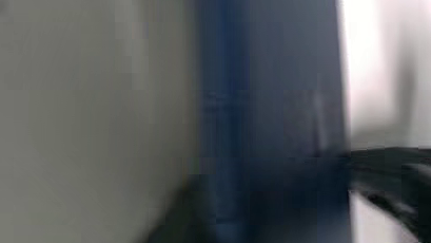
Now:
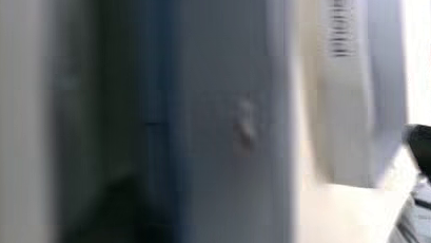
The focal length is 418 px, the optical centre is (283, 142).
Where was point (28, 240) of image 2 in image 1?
out of view
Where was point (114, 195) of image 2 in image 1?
on the gripper
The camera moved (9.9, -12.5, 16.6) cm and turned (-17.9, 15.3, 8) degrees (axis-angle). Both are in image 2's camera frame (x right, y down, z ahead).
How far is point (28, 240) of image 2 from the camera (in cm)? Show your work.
In image 1: out of view, so can't triangulate
Depth by eye ≈ 8.6 cm
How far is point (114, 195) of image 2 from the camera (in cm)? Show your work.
In image 1: it moves with the camera, so can't triangulate
Depth by eye ≈ 7.8 cm
